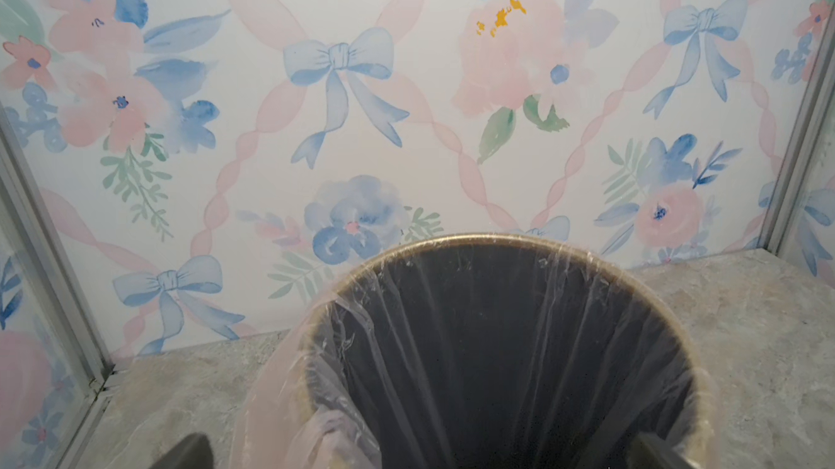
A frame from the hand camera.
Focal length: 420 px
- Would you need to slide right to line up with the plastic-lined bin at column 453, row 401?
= Yes
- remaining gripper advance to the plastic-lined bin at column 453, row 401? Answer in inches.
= 7.1
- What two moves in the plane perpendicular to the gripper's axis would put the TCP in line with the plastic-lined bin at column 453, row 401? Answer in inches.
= right: 0.7, down: 7.8
